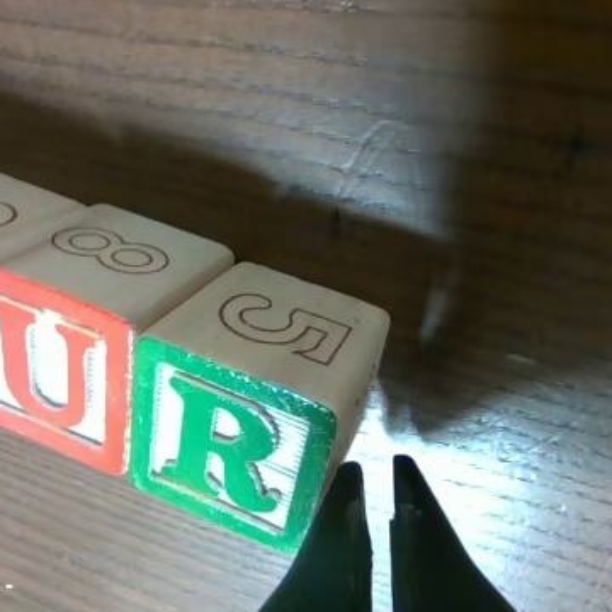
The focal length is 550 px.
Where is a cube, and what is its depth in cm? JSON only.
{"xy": [259, 356], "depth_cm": 7.6}
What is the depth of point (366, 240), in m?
0.09
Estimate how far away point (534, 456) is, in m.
0.10
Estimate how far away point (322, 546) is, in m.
0.07
